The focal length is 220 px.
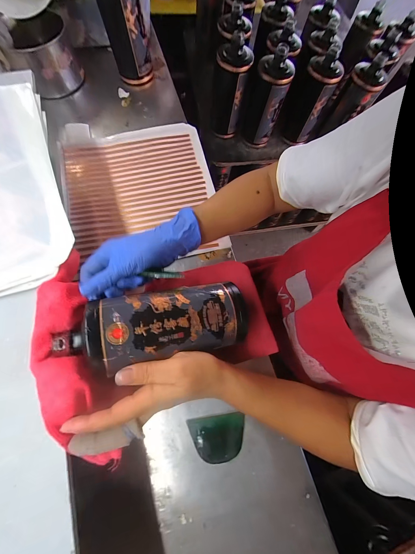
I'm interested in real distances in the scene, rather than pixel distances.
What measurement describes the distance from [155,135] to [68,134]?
18.5 centimetres

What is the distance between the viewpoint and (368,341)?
23.4 centimetres

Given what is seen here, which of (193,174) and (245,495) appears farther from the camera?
(193,174)

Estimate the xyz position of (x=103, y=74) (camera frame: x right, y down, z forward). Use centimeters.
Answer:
(-25.0, -48.6, 53.5)

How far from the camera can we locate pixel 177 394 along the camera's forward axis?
20.4 centimetres

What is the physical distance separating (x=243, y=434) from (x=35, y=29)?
0.883 meters

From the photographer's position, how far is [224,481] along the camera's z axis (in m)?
0.302

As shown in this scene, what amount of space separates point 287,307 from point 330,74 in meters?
0.517

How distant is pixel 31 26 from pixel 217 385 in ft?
2.596

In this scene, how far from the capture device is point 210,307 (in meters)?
0.242

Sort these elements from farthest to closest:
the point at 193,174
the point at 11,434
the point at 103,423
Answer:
1. the point at 193,174
2. the point at 11,434
3. the point at 103,423

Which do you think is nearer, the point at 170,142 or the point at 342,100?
the point at 170,142

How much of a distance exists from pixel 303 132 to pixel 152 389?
0.686 metres

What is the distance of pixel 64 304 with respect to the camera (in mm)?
227

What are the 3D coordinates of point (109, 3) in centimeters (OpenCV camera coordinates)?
(-19.4, -53.7, 43.7)

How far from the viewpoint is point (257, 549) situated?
0.287 meters

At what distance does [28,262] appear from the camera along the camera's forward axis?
0.829 feet

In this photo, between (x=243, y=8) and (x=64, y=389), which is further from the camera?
(x=243, y=8)

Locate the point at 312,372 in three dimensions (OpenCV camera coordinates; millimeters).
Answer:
(138, 125, 293)

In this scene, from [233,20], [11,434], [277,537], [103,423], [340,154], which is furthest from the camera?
[233,20]

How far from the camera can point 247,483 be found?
0.304m

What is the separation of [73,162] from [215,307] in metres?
0.436

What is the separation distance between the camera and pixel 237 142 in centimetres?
60.8
